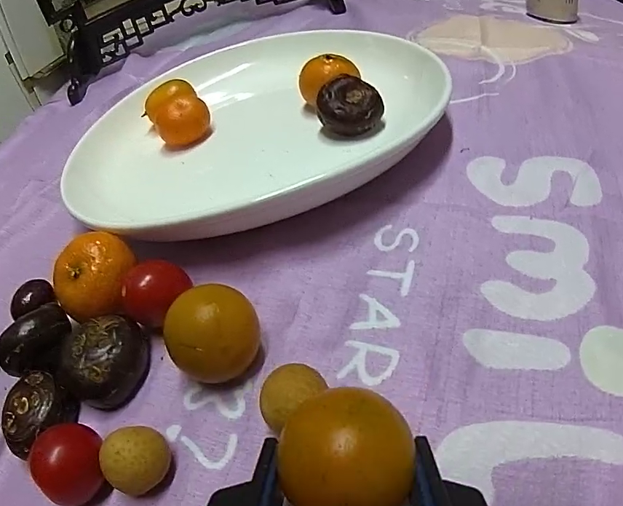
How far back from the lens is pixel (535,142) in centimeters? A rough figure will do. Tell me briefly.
From the viewpoint of this photo, pixel (535,142) is 24 centimetres away.
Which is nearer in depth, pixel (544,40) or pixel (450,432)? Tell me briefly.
Of the two, pixel (544,40) and pixel (450,432), the one nearest the camera is pixel (450,432).
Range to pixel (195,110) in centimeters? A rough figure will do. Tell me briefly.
Pixel (195,110) is at a depth of 29 centimetres.
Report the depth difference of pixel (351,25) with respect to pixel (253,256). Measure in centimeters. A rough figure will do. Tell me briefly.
Depth-wise, pixel (351,25) exceeds pixel (253,256) by 27 centimetres.
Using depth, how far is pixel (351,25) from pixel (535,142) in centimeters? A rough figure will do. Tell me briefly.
The actual distance between pixel (351,25) and pixel (535,142) is close to 33 centimetres.
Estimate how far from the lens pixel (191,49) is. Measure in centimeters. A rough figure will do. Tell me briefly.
Pixel (191,49) sits 56 centimetres from the camera.
